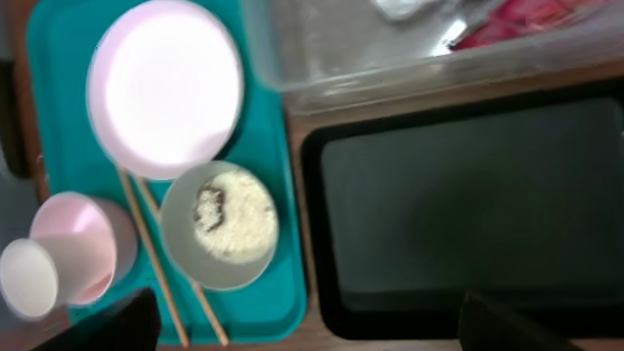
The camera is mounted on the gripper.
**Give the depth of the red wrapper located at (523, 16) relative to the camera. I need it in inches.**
Approximately 11 in.

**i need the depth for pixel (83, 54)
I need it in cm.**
Approximately 43 cm.

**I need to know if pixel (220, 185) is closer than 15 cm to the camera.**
Nope.

